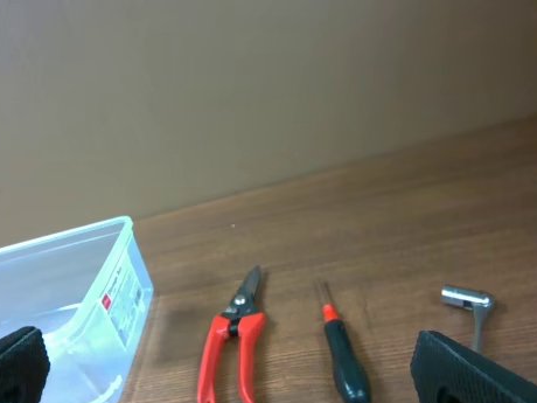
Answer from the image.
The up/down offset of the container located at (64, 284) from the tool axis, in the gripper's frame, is 19.3 centimetres down.
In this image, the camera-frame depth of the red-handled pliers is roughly 34.6 centimetres.
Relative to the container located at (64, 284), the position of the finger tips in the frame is lower.
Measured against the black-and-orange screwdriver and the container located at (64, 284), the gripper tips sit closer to the black-and-orange screwdriver.
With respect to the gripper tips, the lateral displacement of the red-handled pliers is 0.8 centimetres right.
